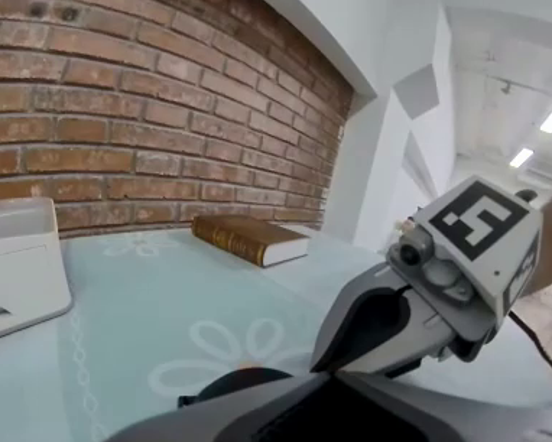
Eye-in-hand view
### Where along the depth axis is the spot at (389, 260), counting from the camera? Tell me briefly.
Maybe 16.9 cm.

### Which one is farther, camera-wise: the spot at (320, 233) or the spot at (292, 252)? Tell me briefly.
Looks like the spot at (320, 233).

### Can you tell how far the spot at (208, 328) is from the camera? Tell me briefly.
It's 20.6 cm away.

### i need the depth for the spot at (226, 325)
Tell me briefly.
21.5 cm.

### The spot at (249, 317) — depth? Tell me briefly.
The depth is 23.6 cm.

